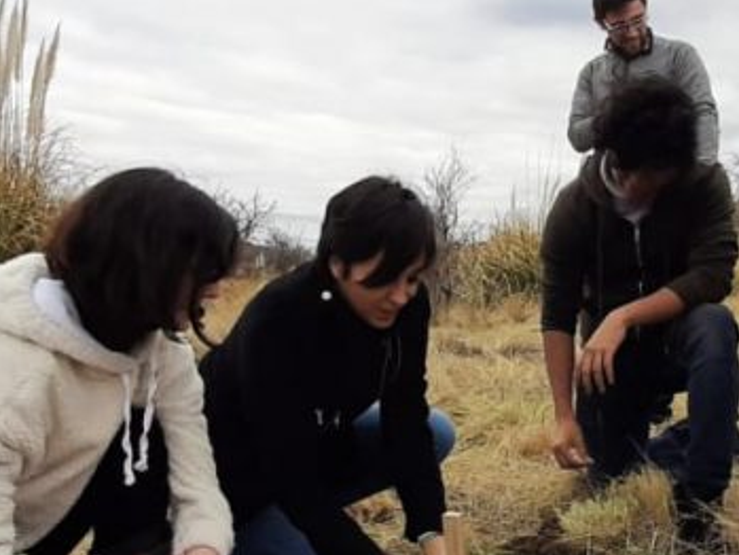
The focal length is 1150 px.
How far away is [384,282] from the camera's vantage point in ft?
7.03

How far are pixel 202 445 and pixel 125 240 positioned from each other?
0.57 meters

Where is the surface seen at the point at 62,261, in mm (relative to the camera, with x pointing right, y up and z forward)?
(-472, 24, 1827)

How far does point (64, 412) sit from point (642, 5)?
290cm

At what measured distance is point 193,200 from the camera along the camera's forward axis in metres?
1.77

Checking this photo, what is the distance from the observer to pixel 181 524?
2090 millimetres

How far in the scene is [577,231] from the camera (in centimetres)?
307

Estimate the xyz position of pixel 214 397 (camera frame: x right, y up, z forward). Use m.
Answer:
(-0.32, -0.25, 2.46)

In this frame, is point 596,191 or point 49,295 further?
point 596,191

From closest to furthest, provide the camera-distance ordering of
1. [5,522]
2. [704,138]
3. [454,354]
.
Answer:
[5,522]
[704,138]
[454,354]

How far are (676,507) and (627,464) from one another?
499 mm

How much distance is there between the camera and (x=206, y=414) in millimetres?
2465

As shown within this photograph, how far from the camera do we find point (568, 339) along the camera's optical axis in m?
3.07

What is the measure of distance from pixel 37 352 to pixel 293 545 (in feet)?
3.05

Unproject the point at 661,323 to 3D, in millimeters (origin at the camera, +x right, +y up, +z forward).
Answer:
(763, -119, 2969)

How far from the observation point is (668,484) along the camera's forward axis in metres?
2.85

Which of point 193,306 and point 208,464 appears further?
point 208,464

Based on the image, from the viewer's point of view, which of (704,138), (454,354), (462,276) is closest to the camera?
(704,138)

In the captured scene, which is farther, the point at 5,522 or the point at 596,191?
the point at 596,191

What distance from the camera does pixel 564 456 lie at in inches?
116

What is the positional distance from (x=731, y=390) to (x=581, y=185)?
0.70 m

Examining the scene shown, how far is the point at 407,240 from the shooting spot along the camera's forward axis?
2.09m

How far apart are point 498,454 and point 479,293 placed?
15.5 ft
